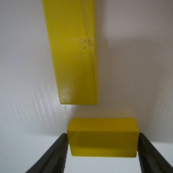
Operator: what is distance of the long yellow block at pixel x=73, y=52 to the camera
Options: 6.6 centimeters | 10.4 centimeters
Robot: 6.6 centimeters
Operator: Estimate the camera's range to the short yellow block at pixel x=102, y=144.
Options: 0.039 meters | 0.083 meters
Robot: 0.083 meters
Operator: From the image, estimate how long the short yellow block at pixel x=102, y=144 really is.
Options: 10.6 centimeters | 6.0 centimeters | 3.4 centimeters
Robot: 6.0 centimeters
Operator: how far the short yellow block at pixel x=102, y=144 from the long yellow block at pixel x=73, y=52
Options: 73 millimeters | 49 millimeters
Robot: 73 millimeters
